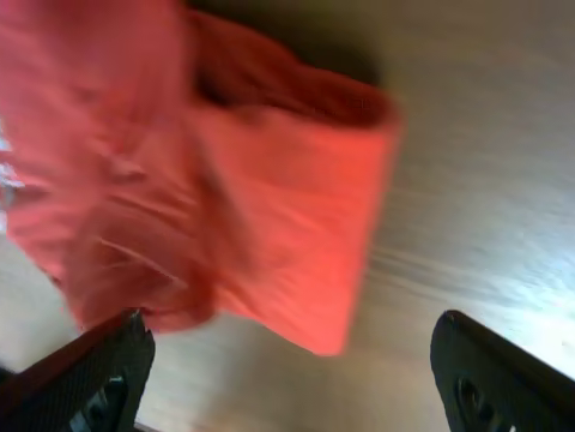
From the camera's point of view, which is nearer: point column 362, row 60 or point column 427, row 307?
point column 362, row 60

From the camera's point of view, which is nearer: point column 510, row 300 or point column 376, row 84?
point column 376, row 84

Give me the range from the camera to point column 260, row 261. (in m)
0.209 meters

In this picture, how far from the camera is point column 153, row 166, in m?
0.185 meters

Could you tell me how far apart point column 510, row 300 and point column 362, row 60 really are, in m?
0.156 meters

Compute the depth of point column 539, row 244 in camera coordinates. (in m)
0.197 meters

